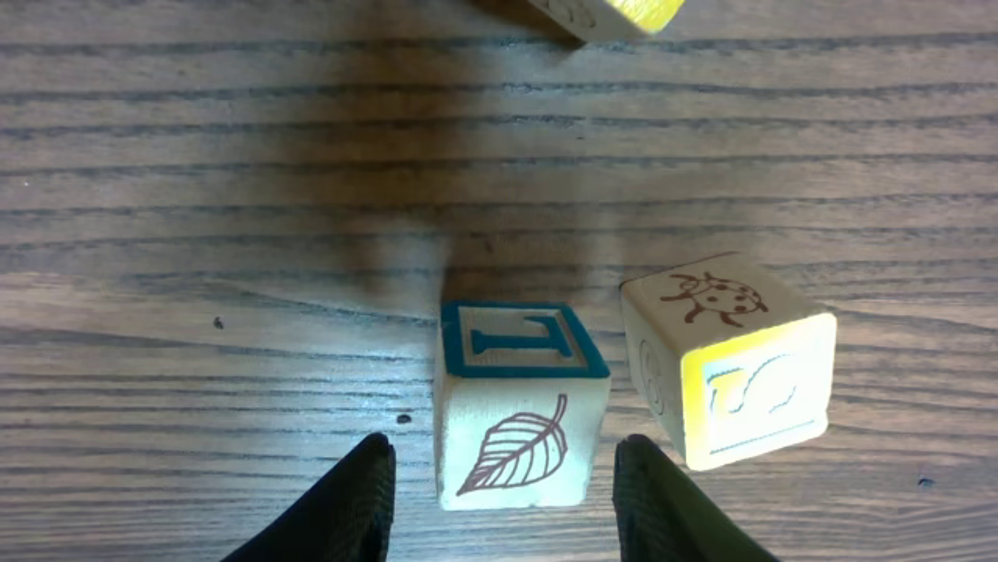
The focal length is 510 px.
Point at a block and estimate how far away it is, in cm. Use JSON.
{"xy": [521, 383], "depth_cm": 8.4}
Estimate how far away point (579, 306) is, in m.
0.12
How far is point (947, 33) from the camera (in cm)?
10.2
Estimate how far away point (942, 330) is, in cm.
13.4
